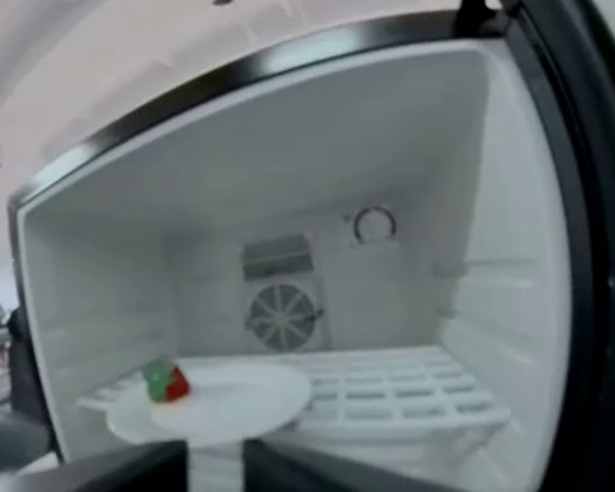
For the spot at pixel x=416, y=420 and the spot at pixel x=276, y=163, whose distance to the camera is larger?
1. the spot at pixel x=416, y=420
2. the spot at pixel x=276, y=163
2
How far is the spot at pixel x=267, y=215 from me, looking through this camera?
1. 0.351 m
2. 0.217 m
1
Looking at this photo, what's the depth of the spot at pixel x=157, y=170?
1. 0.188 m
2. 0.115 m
1
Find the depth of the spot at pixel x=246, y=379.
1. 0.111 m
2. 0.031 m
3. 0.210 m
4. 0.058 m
3
